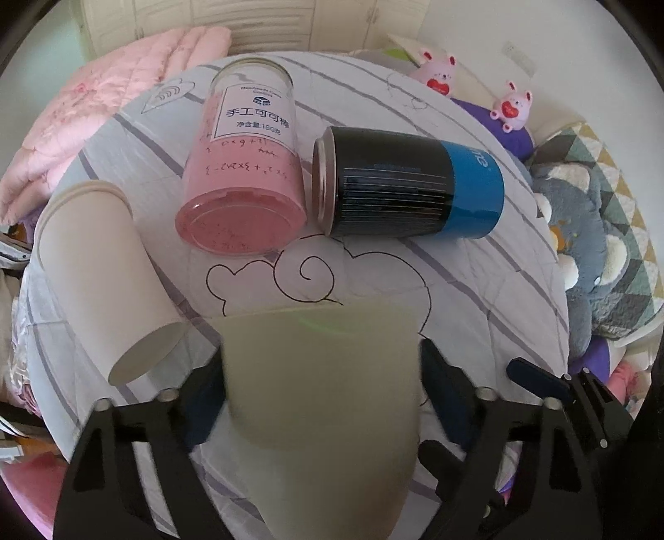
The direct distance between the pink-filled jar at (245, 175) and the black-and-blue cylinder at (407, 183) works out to 7.5 cm.
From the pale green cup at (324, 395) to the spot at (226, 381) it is 3.8 cm.
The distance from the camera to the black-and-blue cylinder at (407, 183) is 11.4 cm.
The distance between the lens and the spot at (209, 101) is 11.7 cm.
